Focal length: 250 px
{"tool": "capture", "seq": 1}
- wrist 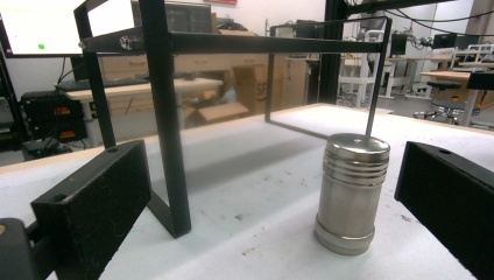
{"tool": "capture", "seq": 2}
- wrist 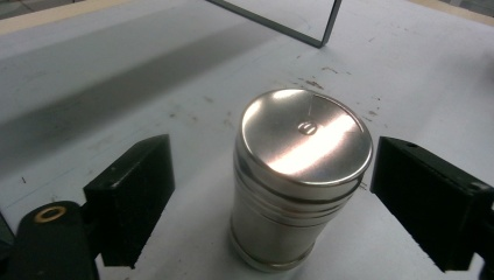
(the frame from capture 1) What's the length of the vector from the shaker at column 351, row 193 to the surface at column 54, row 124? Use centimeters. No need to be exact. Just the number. 270
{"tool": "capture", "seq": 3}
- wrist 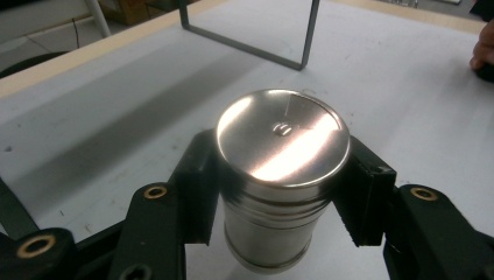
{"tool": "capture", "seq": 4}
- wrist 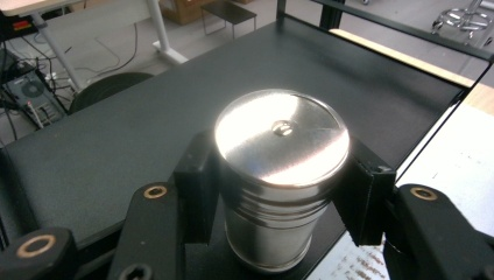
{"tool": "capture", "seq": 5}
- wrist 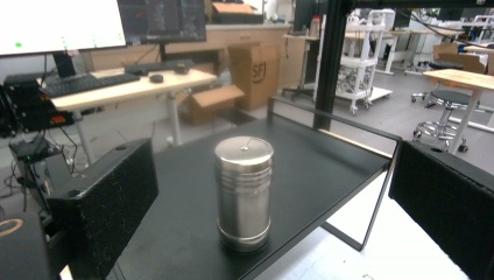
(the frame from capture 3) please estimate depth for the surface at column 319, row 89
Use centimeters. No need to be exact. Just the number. 28
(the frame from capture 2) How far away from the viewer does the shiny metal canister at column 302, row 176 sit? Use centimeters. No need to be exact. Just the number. 6
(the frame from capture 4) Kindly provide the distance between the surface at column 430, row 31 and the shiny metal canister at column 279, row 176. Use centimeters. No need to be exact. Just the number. 245
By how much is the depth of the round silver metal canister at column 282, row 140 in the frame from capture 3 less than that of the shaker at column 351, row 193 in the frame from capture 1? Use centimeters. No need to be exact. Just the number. 10
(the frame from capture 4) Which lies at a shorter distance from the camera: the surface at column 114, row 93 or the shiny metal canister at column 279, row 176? shiny metal canister at column 279, row 176
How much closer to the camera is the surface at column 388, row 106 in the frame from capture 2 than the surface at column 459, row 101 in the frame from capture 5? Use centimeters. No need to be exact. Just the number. 157
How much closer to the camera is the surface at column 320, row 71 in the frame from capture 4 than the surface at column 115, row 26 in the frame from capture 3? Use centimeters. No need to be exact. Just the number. 178
